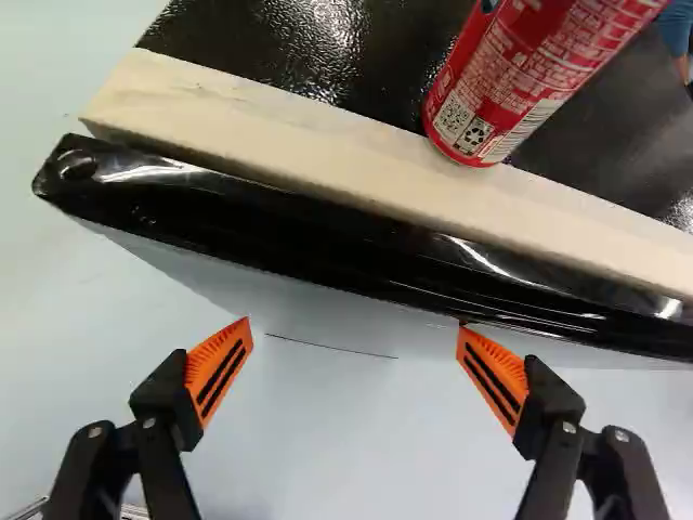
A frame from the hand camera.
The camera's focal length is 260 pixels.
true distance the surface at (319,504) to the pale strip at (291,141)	36.6 inches.
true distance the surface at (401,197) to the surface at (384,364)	33.2 inches.
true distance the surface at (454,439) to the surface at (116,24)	83.3 inches.
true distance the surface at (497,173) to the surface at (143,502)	38.7 inches.
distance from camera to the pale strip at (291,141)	5.3 inches.
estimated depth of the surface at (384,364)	35.3 inches.
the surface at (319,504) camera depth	28.2 inches.
